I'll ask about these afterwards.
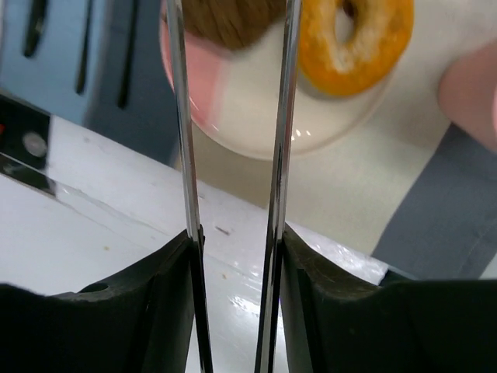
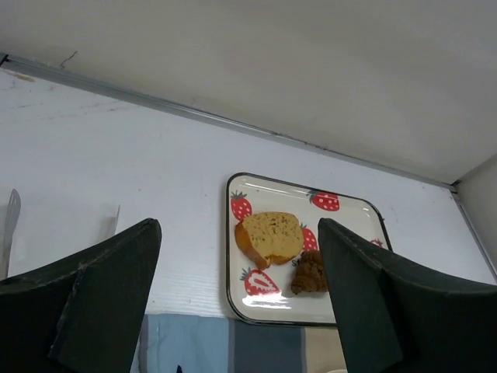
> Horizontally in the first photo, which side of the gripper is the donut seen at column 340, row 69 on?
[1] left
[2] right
2
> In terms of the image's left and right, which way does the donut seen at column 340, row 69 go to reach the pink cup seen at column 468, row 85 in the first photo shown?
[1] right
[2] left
1
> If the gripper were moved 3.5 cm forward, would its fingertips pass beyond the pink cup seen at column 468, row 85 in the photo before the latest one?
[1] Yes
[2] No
2
